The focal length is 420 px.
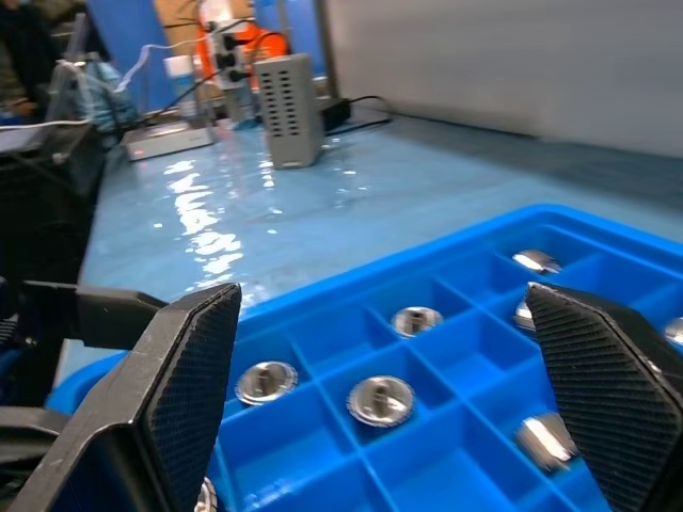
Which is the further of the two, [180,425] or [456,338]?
[456,338]

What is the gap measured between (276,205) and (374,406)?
390 millimetres

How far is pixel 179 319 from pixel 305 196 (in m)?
0.504

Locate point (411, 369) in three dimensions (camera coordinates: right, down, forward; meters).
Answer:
(0.041, 0.061, 0.231)

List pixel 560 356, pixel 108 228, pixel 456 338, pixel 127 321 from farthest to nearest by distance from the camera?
pixel 108 228
pixel 456 338
pixel 127 321
pixel 560 356

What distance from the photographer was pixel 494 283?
297 millimetres

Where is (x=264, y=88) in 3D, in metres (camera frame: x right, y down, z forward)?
(-0.115, -0.268, 0.656)

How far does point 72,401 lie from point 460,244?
9.61 inches

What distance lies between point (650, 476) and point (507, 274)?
23.8 centimetres

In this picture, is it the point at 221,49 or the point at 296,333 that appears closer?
the point at 296,333

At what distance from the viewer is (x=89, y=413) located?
2.32 inches

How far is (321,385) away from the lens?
216 mm

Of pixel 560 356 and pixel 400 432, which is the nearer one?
pixel 560 356

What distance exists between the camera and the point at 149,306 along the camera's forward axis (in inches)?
7.12

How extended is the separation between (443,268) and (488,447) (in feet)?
0.423

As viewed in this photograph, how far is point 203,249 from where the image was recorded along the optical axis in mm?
472

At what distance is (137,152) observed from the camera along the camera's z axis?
3.136 ft

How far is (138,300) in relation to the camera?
0.181 metres

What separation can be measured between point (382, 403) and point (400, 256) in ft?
0.339

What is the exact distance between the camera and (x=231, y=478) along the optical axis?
195 mm

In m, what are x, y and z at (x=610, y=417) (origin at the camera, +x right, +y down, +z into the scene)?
(0.048, 0.028, 0.073)

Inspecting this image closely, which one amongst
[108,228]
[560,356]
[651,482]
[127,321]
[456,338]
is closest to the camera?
[651,482]

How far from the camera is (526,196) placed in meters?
0.466
